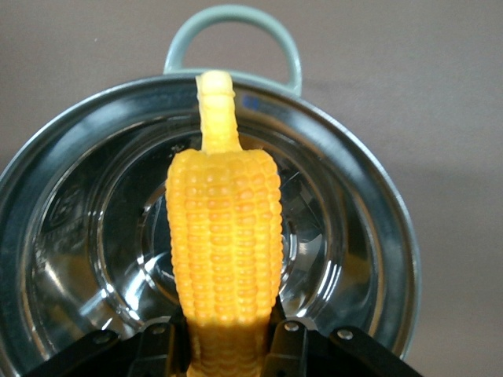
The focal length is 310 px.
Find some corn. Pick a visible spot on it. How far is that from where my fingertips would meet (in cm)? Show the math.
Where the fingertips would meet: pixel (233, 300), depth ~ 16.4 cm
Corn: pixel (222, 186), depth ~ 10.9 cm
Forward = object depth - fingertip depth = 10.9 - 16.4 = -5.5 cm
Right of the fingertips ~ 0.0 cm
Down from the fingertips ~ -6.1 cm
Straight-line distance = sqrt(forward**2 + right**2 + down**2) = sqrt((-5.5)**2 + 0.0**2 + (-6.1)**2) = 8.2 cm
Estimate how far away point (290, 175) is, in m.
0.223
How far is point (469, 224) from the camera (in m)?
0.297
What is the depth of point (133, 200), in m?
0.237
